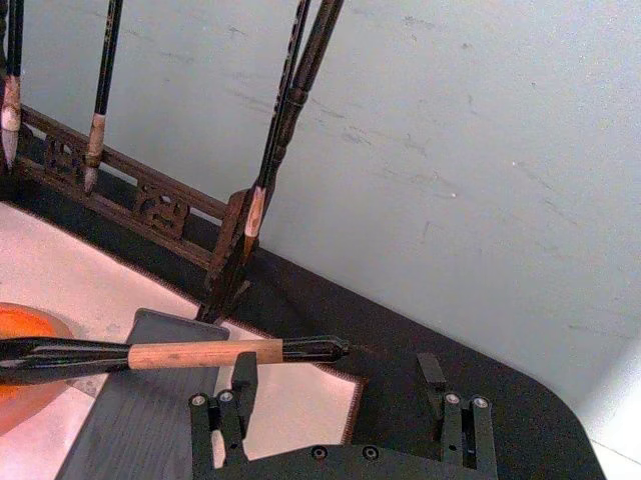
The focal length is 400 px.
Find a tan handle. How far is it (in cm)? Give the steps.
Pixel: (196, 354)
Endpoints: (128, 357), (281, 351)
Size in pixels = √((281 - 128)² + (357 - 351)²) = 153 px
Actual size ≈ 8.2 cm
Depth = focal length · actual size / size in pixels = 400 · 8.2 / 153 = 21.4 cm
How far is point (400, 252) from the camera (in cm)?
45.2
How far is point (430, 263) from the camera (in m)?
0.45
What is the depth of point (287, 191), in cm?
46.3
